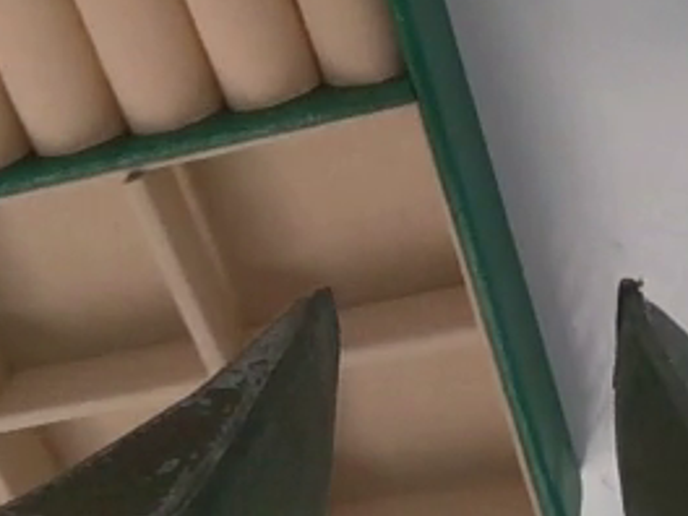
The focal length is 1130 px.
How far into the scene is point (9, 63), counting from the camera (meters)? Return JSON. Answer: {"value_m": 0.173}
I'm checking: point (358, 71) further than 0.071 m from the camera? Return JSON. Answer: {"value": true}
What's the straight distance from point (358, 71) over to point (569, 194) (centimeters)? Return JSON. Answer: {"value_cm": 4.4}
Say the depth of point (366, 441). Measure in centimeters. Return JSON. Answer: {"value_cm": 20.4}
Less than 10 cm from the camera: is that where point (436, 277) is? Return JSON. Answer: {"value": false}
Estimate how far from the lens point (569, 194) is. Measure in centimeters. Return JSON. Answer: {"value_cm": 18.2}
